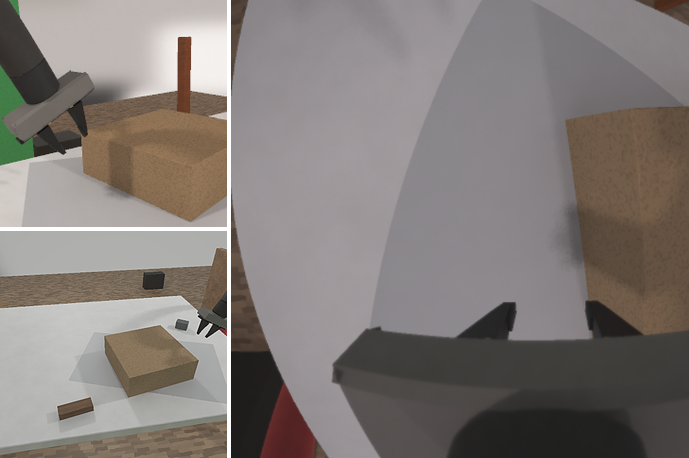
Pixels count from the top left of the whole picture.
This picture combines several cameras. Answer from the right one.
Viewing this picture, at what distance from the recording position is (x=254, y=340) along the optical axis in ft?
3.671

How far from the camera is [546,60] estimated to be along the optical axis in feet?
0.643

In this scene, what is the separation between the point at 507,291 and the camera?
0.759 feet

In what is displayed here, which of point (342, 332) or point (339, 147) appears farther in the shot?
point (342, 332)

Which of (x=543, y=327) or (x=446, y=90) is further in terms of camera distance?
(x=543, y=327)

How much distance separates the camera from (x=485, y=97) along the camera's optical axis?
19.6 centimetres

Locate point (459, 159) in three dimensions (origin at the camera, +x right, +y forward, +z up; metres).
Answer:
(-0.001, 0.203, 0.046)

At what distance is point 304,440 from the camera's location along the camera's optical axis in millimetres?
396

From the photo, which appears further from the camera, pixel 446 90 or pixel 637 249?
pixel 446 90

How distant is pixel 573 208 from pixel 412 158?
0.129 meters

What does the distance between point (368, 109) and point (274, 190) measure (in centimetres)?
8.5

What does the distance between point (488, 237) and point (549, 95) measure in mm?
115

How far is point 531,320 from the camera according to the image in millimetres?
242

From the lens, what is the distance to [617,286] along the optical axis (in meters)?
0.195

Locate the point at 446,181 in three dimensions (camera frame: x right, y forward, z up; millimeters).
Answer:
(-10, 205, 32)

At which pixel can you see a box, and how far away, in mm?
(676, 212), 156 mm

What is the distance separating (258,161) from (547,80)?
21.6 centimetres

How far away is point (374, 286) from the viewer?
0.695ft
